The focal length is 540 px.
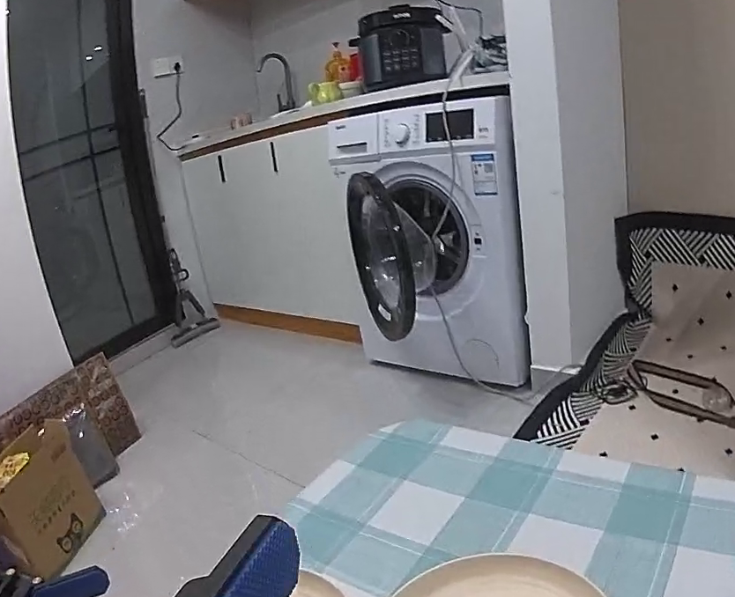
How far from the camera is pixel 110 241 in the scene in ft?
7.784

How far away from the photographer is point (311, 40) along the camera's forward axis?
2397 millimetres

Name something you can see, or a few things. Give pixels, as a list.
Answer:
- cardboard box (42, 495)

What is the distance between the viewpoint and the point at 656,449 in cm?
112.8

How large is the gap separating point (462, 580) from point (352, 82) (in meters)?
1.938

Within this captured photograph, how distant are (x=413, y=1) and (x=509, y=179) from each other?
112.2cm

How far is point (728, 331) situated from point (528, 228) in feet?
2.717

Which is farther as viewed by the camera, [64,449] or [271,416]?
[271,416]

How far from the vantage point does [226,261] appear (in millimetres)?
2552

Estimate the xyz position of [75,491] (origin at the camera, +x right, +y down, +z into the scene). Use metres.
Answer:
(-0.860, 0.482, 1.292)

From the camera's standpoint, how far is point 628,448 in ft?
3.817

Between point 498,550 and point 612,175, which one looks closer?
point 498,550

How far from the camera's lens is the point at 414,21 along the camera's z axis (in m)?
1.478

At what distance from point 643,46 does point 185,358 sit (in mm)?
2207

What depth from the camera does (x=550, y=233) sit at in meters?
1.319

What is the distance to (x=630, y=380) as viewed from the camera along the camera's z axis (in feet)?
4.621

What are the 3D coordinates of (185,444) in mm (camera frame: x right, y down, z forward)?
(-626, 450, 1686)

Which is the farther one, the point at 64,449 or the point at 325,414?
the point at 325,414
